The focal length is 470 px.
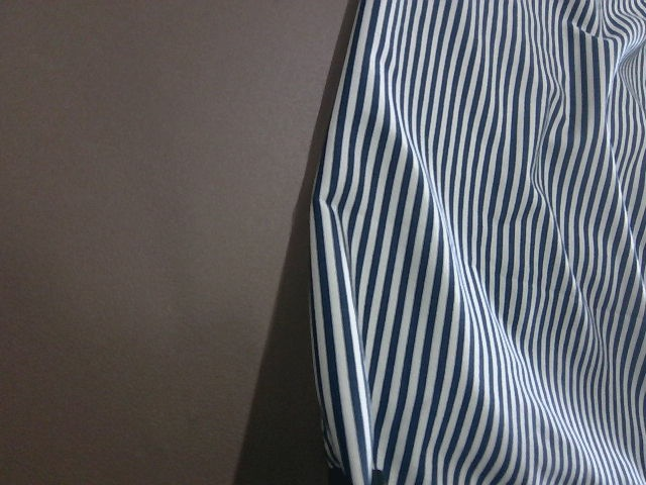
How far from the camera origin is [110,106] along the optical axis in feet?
0.500

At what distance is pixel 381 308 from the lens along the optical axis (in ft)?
0.601

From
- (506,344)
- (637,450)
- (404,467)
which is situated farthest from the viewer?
(637,450)

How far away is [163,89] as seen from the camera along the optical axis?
16.2 centimetres

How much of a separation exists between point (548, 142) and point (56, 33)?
232 millimetres

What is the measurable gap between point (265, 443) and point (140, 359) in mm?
51

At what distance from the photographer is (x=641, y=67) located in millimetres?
307

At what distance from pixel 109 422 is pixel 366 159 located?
13.1cm

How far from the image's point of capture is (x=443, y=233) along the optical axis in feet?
0.636

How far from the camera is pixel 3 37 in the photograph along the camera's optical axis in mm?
140

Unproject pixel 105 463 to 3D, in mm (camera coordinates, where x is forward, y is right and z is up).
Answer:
(137, -64, -64)

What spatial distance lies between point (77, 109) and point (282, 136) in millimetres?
70

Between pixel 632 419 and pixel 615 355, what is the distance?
0.036m

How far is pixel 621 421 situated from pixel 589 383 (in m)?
0.032

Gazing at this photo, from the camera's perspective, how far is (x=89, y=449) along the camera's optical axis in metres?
0.135

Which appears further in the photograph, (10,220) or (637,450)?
(637,450)

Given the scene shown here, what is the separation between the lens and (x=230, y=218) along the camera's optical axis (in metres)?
0.166

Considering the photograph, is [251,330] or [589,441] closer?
[251,330]

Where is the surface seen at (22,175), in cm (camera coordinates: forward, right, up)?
(13.8, -8.8, 2.1)

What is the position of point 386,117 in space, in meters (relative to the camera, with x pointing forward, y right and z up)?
(0.197, 0.026, 0.054)

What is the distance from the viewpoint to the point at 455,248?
0.204 m

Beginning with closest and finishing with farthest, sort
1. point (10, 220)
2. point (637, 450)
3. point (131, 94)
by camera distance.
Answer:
point (10, 220) → point (131, 94) → point (637, 450)

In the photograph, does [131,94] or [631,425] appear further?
[631,425]
